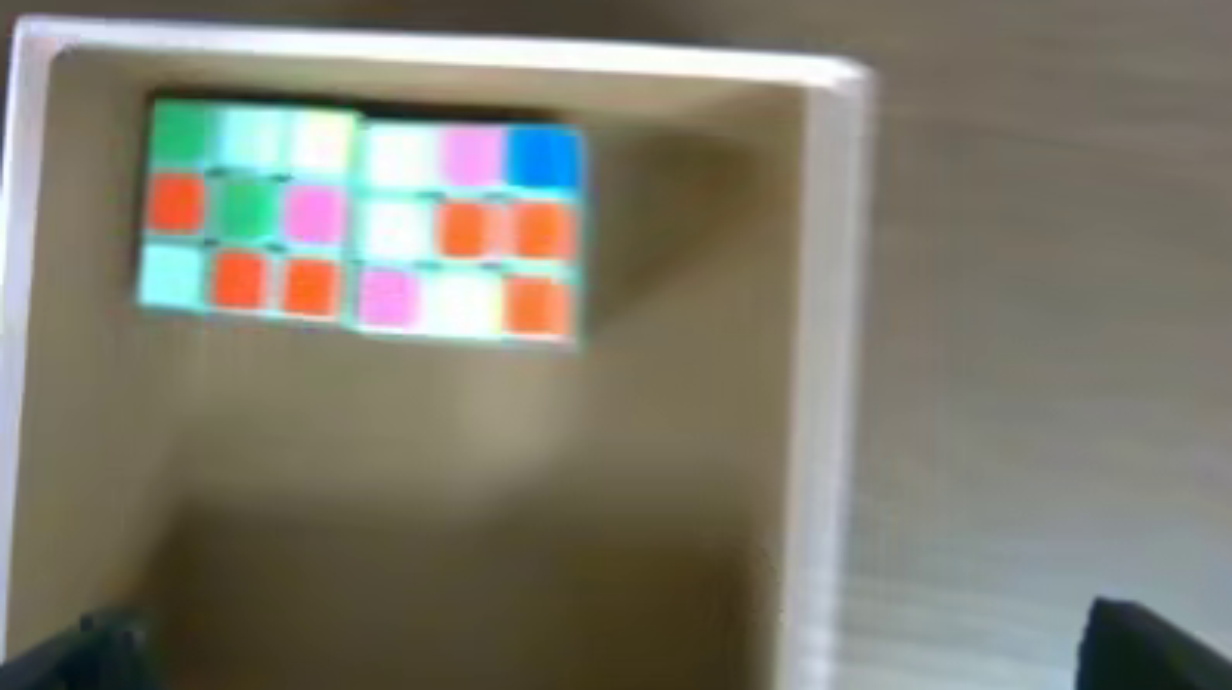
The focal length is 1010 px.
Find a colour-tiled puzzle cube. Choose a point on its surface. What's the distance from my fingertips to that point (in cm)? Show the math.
Where the fingertips would meet: pixel (589, 662), depth ≈ 9.5 cm
Colour-tiled puzzle cube: pixel (246, 221), depth ≈ 26.7 cm
Forward = object depth - fingertip depth = 26.7 - 9.5 = 17.2 cm
Right of the fingertips ≈ -9.2 cm
Down from the fingertips ≈ -5.4 cm
Straight-line distance = sqrt(forward^2 + right^2 + down^2) = sqrt(17.2^2 + (-9.2)^2 + (-5.4)^2) = 20.2 cm
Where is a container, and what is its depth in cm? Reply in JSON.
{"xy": [472, 555], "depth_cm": 31.8}
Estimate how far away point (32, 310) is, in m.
0.23
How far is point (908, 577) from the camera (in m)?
0.31
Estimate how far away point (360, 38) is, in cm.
22.7
